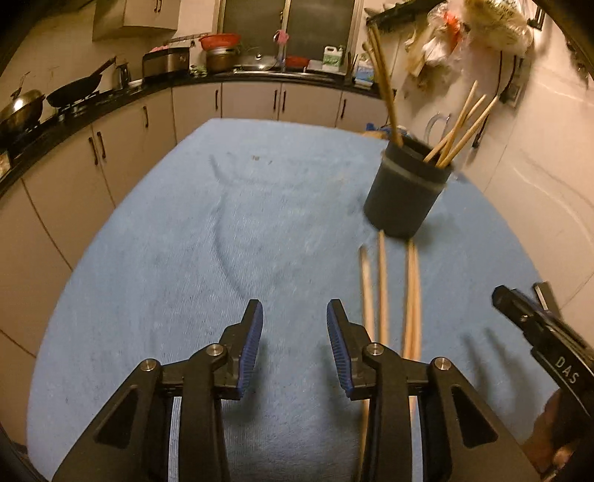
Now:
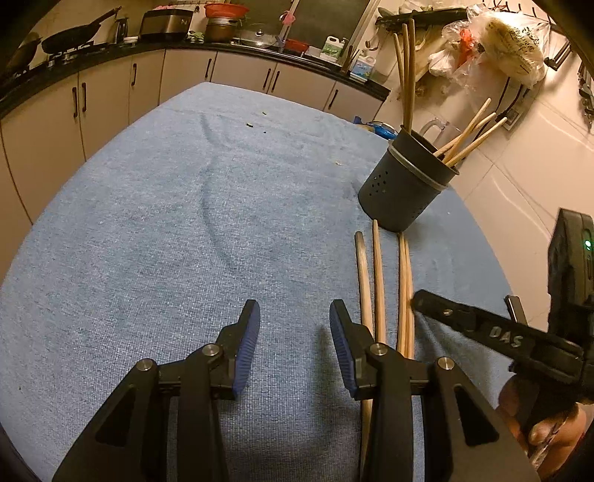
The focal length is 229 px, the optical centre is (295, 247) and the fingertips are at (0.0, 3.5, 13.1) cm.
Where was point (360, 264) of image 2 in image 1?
[363, 277]
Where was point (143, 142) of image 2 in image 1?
[160, 190]
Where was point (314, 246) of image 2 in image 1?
[317, 266]
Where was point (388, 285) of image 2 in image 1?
[394, 294]
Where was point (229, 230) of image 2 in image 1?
[239, 262]
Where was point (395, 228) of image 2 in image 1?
[403, 235]
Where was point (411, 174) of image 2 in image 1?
[407, 181]
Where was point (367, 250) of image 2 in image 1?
[371, 262]
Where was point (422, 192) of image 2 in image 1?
[421, 196]
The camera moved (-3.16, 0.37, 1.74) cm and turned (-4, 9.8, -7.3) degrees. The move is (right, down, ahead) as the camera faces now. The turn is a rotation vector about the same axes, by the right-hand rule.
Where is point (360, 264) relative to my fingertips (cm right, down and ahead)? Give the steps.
Match in image 1: (363, 277)
Lens distortion: small
Corrected for the turn = (363, 277) rotated by (4, -9.8, 7.3) degrees = (319, 266)
Parallax in x = 319 - 360 = -41 px
Pixels from centre = 319 - 295 = 24 px
Depth = (focal length * move right - pixels from centre * move ahead) / parallax = (229 * (-3.16) - 24 * 1.74) / (-41) = (-723.64 - 41.76) / (-41) = -765.4 / (-41) = 18.7 cm
Right of the camera ≈ 5.5 cm
Down from the camera ≈ 1.4 cm
Offset = (right, down, depth) - fingertips = (5.5, 1.4, 18.7) - (0.0, 3.5, 13.1) = (5.5, -2.1, 5.6) cm
Would the fingertips close on that exact spot? no
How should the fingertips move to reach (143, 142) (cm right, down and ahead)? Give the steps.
Match in image 1: (160, 190)
Lens distortion: too large to triangulate
Estimated depth ≈ 19.6 cm
Right of the camera ≈ -17.1 cm
Down from the camera ≈ -11.9 cm
Offset = (right, down, depth) - fingertips = (-17.1, -11.9, 19.6) - (0.0, 3.5, 13.1) = (-17.1, -15.4, 6.5) cm
Would the fingertips close on that exact spot? no
